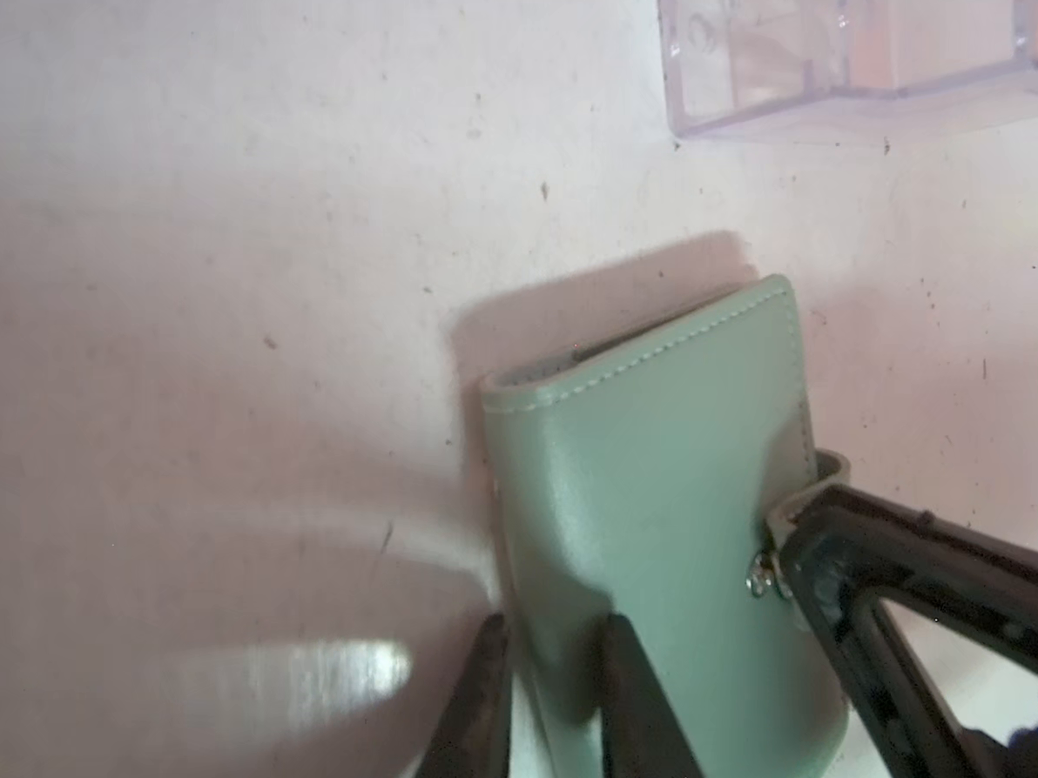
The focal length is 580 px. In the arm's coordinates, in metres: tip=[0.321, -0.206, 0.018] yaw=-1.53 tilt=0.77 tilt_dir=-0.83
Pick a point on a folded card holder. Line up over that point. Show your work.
Folded card holder: pixel (664, 497)
Going straight down, the gripper lands at: (549, 660)
Gap right in the picture ≈ 0.019 m
Gap up in the picture ≈ 0.022 m
Picture right, in the arm's axes = (cos(yaw), sin(yaw)) = (cos(-1.53), sin(-1.53)) = (0.041, -0.999)
Picture up, in the arm's axes = (-sin(yaw), cos(yaw)) = (0.999, 0.041)
Move = gap right * picture right + gap up * picture up = 0.019 * (0.041, -0.999) + 0.022 * (0.999, 0.041) = (0.023, -0.018) m
Target = tip + move = (0.321, -0.206) + (0.023, -0.018) = (0.344, -0.224) m
Length of the move = sqrt(0.023^2 + (-0.018)^2) = 0.029 m
Already lined up (within 0.02 m)? 0.029 >= 0.02, so no
